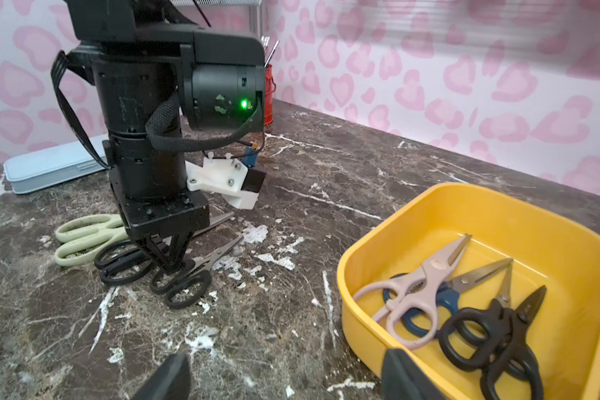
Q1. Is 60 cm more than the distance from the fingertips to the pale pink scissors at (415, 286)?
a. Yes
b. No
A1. a

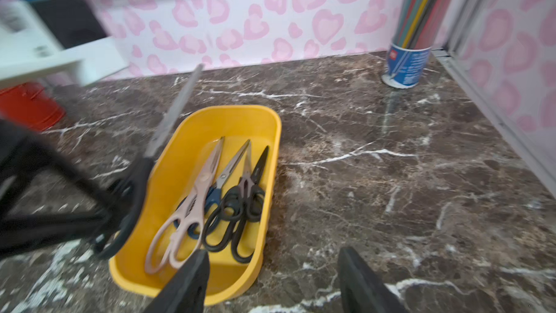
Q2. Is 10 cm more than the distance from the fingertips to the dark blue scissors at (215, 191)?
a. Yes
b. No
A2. b

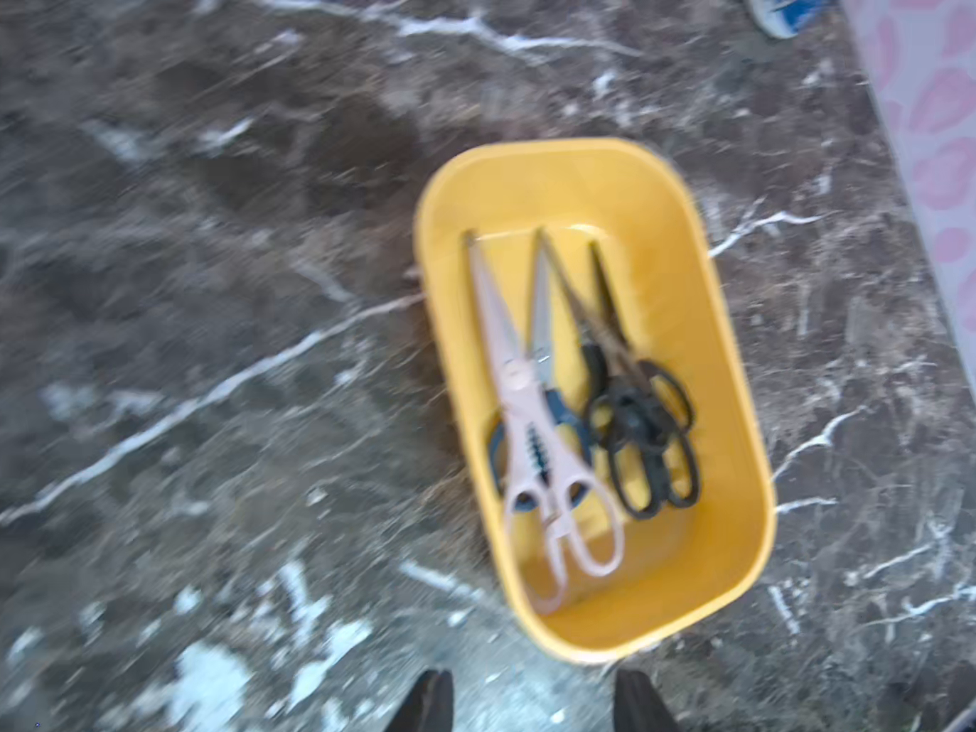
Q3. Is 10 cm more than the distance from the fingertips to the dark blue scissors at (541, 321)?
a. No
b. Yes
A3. a

